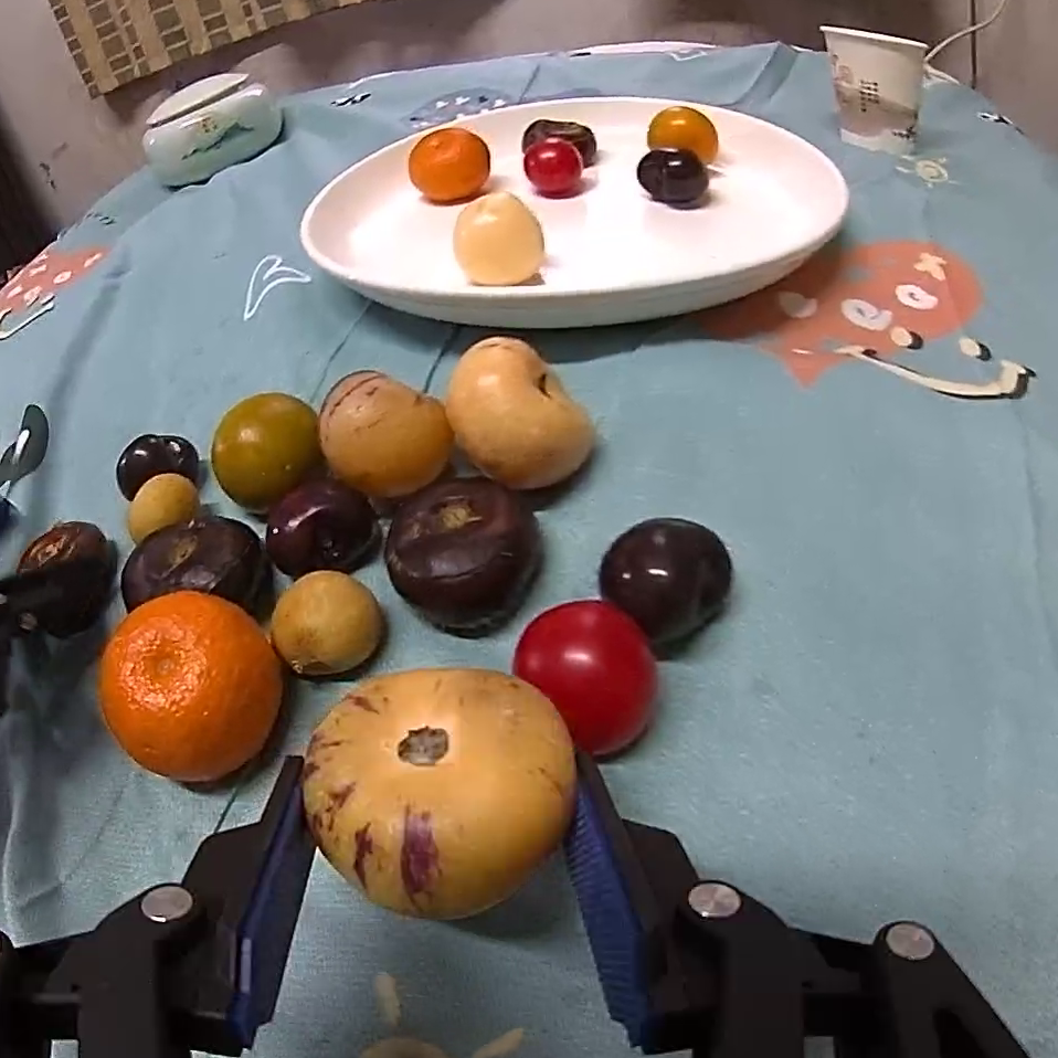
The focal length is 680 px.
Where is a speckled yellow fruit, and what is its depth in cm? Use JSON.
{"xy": [437, 774], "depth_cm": 9.8}
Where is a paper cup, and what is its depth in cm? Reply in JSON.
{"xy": [867, 91], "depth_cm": 26.3}
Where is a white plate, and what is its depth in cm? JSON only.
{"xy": [627, 255], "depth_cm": 25.4}
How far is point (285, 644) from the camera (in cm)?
16.6
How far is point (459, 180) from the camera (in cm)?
30.5
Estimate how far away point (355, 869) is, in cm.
9.6
